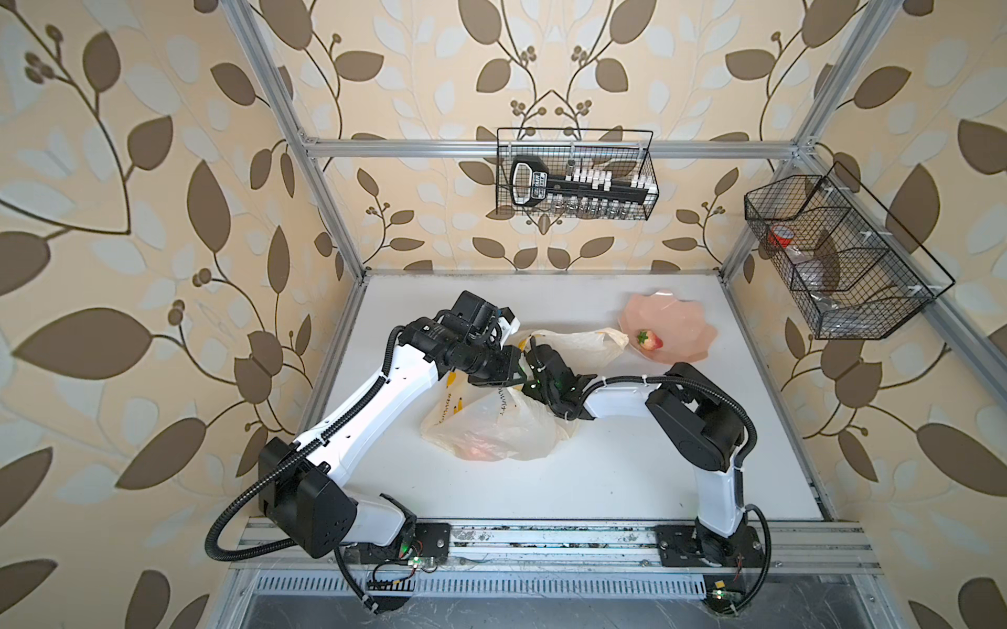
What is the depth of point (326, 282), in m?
1.095
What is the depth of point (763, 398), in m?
0.965
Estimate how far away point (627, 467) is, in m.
0.851
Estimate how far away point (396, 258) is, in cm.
122.2
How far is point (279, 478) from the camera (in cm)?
43.9
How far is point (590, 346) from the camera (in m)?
0.841
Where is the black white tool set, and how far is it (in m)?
(564, 191), 0.854 m
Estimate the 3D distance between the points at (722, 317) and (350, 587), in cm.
110.2
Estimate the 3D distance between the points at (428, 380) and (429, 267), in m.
0.800
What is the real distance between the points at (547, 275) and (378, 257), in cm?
54.4
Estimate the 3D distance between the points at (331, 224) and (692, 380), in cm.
101.9
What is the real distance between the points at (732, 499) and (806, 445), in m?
0.495
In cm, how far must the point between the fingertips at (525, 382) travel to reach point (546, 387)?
4.1
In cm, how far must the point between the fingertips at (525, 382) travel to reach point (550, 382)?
4.8
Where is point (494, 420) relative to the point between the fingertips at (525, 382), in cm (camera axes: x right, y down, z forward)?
-6.0, 7.2, 0.1
